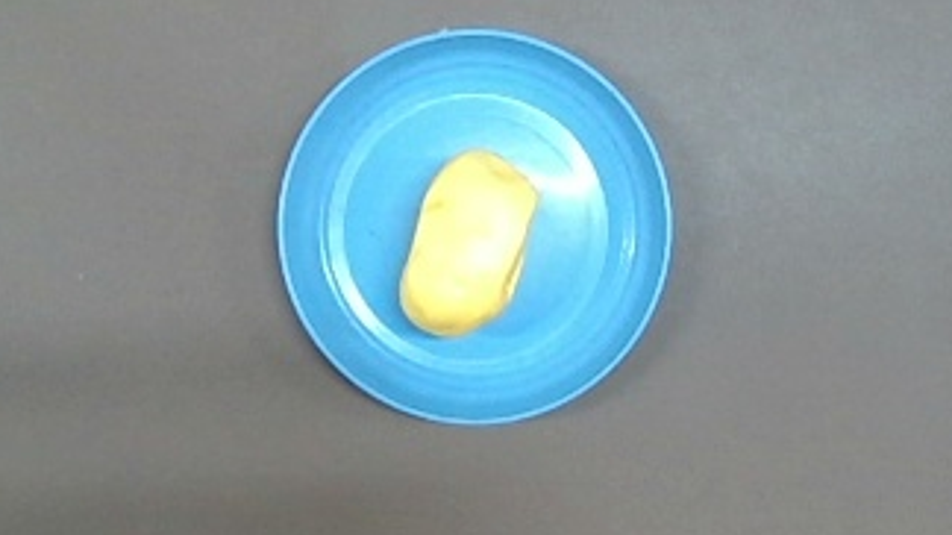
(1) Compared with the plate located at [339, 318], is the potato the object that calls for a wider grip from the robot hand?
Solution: no
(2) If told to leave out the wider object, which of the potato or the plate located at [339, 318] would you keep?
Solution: the potato
